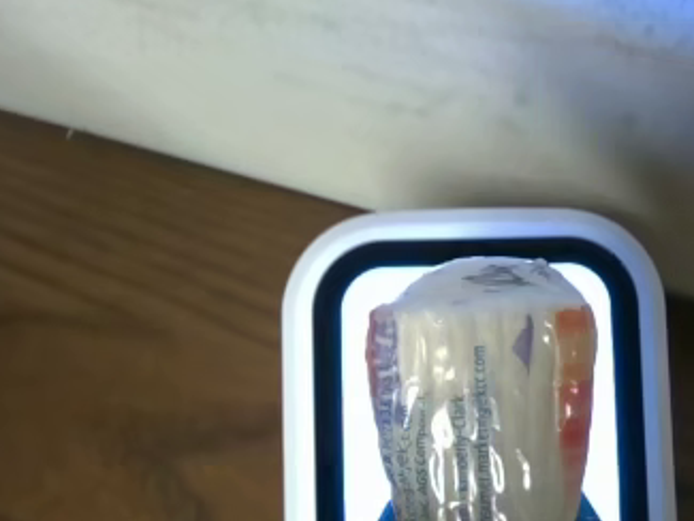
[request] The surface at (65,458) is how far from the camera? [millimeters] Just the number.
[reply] 241
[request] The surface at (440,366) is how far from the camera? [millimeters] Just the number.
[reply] 73
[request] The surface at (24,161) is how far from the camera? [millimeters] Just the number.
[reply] 300
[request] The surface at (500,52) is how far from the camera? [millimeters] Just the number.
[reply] 171
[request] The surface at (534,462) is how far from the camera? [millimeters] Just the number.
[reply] 70
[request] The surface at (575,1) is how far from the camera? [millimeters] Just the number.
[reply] 148
